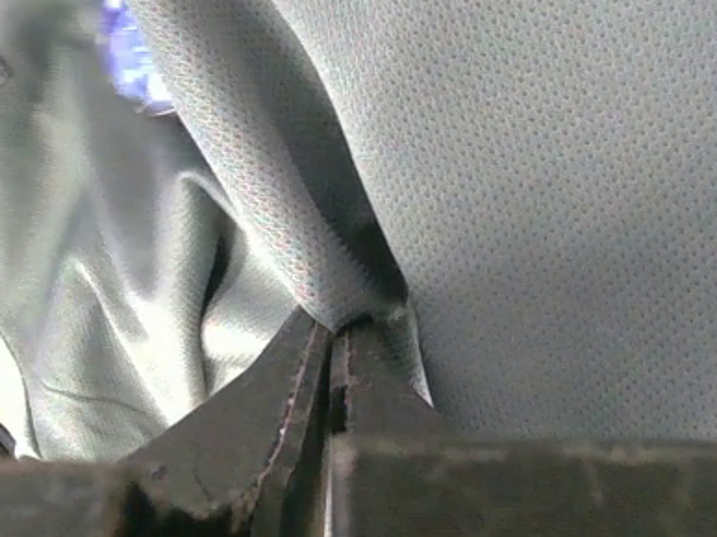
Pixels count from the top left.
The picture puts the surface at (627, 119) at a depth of ten centimetres.
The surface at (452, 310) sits twelve centimetres from the camera.
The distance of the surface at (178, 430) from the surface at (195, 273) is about eleven centimetres.
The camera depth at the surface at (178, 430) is nine centimetres.
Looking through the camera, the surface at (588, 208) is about ten centimetres away.
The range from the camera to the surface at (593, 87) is ten centimetres.
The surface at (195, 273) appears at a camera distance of twenty centimetres.
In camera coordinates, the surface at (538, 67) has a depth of ten centimetres.
